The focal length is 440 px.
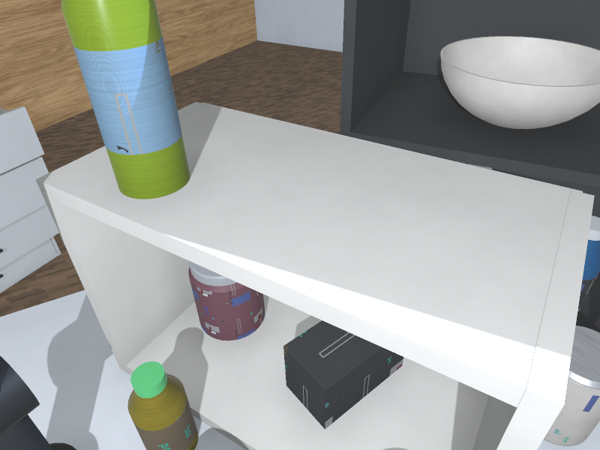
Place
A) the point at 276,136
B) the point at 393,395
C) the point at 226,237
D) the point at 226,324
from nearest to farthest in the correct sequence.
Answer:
1. the point at 226,237
2. the point at 276,136
3. the point at 393,395
4. the point at 226,324

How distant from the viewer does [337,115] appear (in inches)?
112.14

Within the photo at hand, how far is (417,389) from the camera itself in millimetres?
495

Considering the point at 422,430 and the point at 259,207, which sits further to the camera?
the point at 422,430

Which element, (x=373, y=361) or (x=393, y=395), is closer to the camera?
(x=373, y=361)

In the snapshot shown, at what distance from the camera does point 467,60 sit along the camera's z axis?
522 mm

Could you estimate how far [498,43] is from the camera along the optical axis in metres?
0.52

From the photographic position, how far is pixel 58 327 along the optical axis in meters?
0.60

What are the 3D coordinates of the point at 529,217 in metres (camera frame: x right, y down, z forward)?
(0.169, -0.005, 0.321)

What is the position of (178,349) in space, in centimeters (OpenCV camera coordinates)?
(-15.1, 15.5, 54.8)

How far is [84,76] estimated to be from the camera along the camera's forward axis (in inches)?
12.00

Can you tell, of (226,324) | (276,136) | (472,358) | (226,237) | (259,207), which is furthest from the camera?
(226,324)

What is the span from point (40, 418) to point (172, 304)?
18.7cm

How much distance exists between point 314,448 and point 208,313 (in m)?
0.19

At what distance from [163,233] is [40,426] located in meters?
0.34

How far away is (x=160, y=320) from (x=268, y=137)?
28.3cm

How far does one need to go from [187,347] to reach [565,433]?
42.6cm

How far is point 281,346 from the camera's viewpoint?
54.7cm

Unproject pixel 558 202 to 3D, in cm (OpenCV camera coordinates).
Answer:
(19.8, -1.7, 33.6)

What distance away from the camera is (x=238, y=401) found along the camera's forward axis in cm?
48.8

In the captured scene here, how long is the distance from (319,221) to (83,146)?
2625 millimetres

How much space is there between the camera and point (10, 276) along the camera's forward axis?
1617 millimetres
